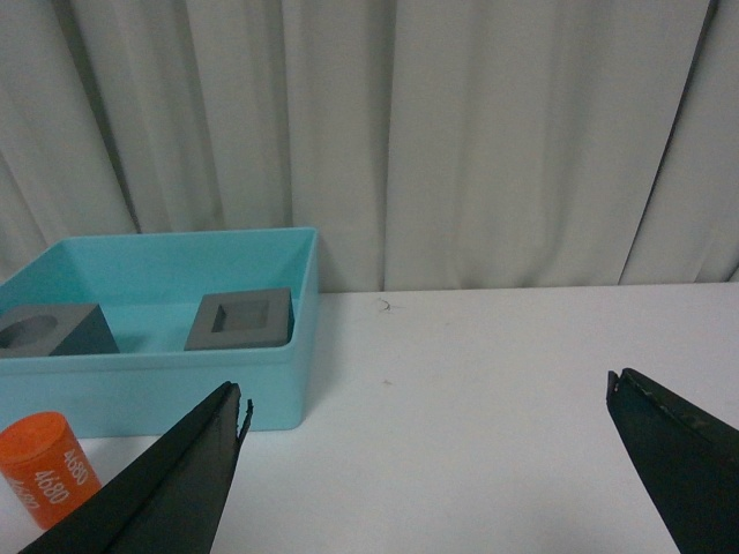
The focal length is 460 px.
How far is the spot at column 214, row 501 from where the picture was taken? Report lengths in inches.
3.4
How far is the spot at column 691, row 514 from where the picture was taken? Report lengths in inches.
3.1
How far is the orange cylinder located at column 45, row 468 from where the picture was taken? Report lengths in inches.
12.4
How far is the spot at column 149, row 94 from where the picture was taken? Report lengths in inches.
18.5
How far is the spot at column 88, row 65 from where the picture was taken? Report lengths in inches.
19.3
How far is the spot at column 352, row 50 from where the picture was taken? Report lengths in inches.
18.1
